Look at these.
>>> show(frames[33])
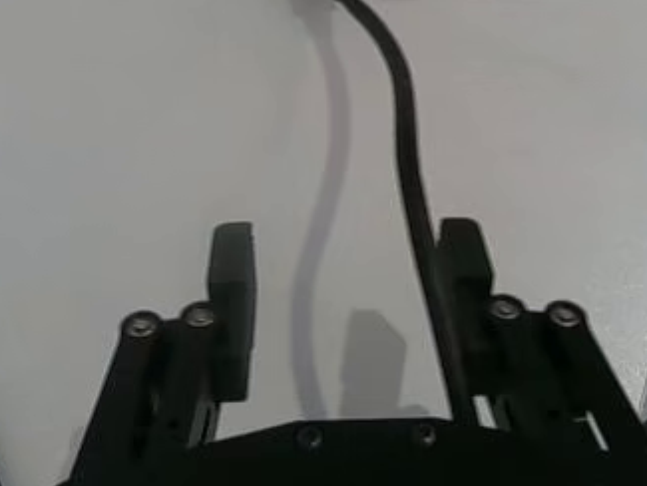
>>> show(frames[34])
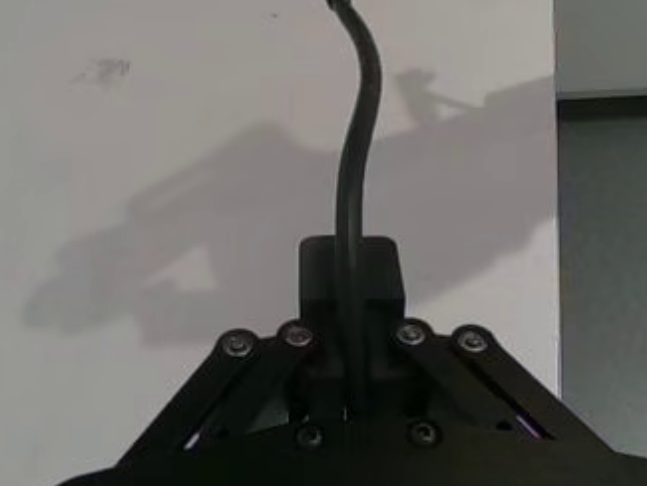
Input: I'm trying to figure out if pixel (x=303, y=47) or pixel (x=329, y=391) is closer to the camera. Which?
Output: Pixel (x=329, y=391).
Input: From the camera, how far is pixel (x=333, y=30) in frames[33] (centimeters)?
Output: Approximately 22.7 cm.
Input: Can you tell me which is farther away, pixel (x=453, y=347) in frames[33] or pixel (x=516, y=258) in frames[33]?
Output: Pixel (x=516, y=258) in frames[33].
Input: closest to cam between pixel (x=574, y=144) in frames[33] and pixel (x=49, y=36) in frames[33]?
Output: Pixel (x=574, y=144) in frames[33].
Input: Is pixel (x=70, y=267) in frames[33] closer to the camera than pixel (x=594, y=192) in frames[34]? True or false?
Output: True.
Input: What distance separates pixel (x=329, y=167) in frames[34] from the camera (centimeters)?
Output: Approximately 31.6 cm.
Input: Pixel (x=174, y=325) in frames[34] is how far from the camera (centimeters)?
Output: Approximately 29.2 cm.
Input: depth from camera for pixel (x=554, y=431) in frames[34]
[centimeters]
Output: Approximately 13.0 cm.
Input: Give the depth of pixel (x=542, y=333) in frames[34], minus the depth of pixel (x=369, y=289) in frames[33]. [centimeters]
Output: 6.6 cm.
